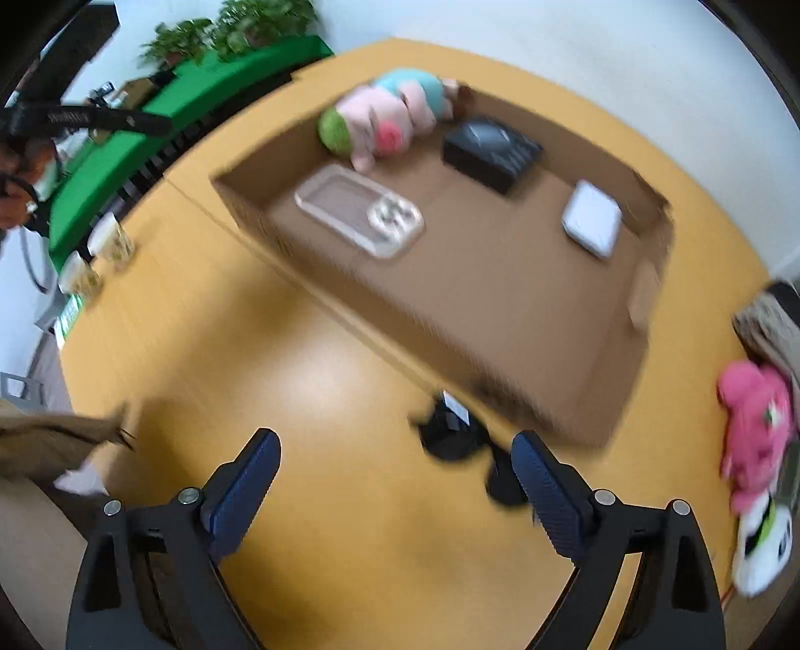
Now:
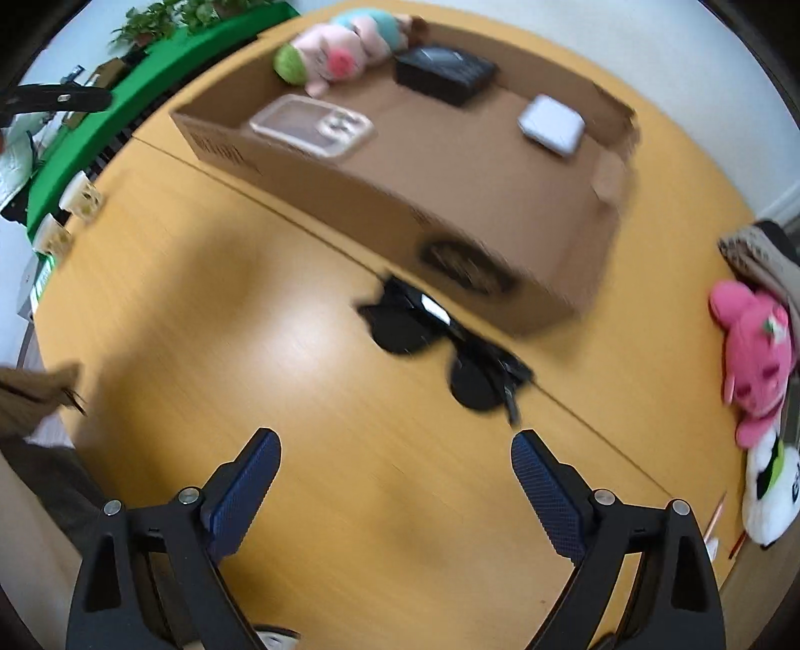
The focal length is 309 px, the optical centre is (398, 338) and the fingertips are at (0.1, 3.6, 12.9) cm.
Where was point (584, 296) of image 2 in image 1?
[607, 433]
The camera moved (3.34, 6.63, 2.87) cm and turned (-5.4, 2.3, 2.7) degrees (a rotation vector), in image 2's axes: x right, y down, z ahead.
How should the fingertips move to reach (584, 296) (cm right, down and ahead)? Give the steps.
In image 1: (607, 433)
Lens distortion: too large to triangulate
Depth by eye ≈ 15.1 cm
Right of the camera ≈ 10.6 cm
Down from the camera ≈ -2.4 cm
Offset = (right, down, depth) − fingertips = (10.6, -2.4, 15.1) − (0.1, 3.6, 12.9) = (10.5, -6.0, 2.2) cm
Between the fingers? no
